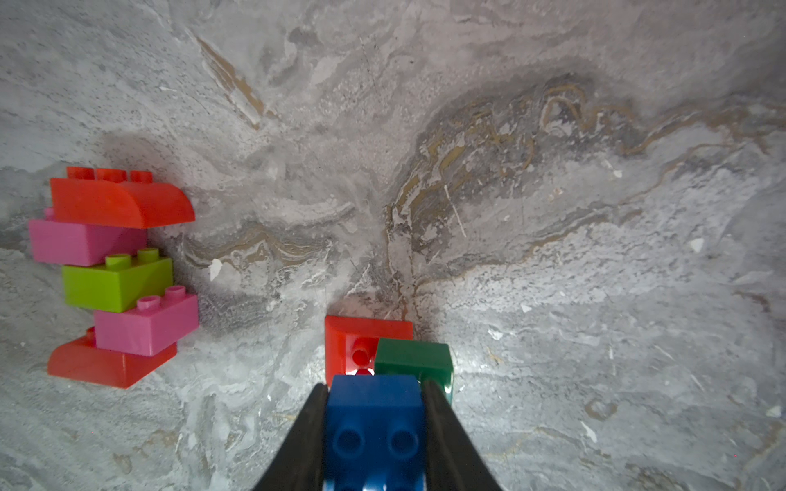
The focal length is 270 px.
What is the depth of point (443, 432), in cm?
7.0
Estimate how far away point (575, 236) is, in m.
0.129
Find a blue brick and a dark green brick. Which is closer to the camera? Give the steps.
Blue brick: at (375, 413), depth ≈ 7.7 cm
Dark green brick: at (397, 359), depth ≈ 11.1 cm
Compare the depths: 7.7 < 11.1
Closer: blue brick
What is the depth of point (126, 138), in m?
0.155
